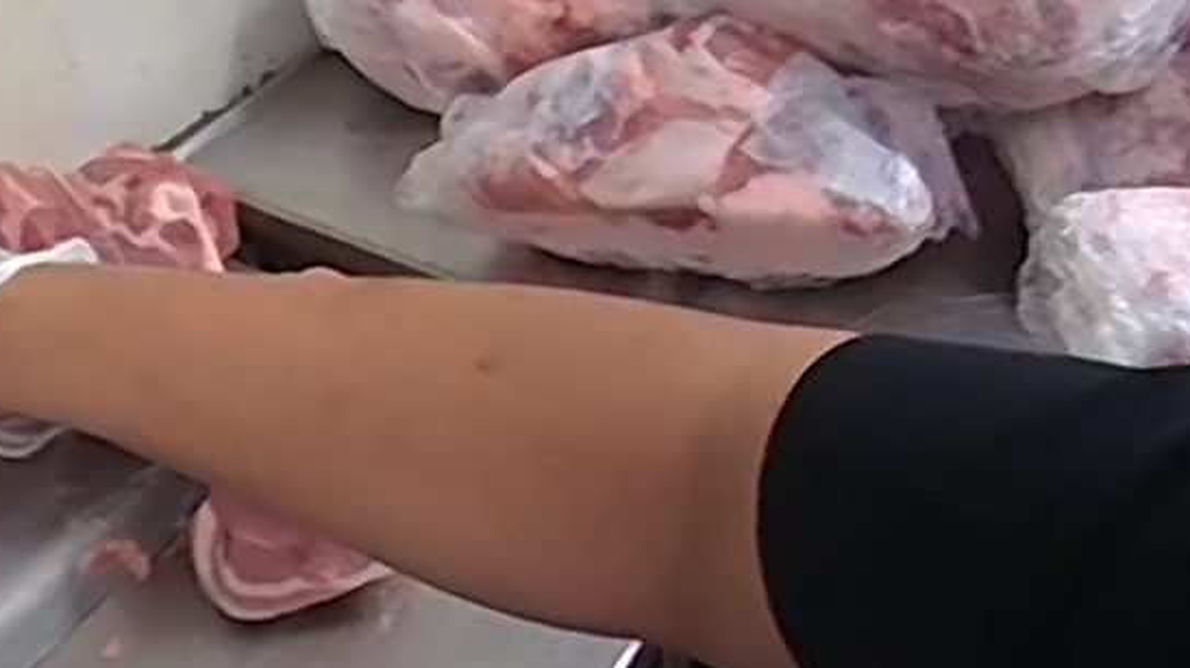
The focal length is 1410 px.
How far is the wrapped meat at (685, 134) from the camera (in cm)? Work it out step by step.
Endpoints: (419, 152), (973, 229)
Physical size: about 42.3 cm
Size in pixels = sqrt((973 - 419)^2 + (229 - 152)^2) = 559 px
Distance = focal length * physical size / size in pixels = 1410 * 42.3 / 559 = 106.7 cm
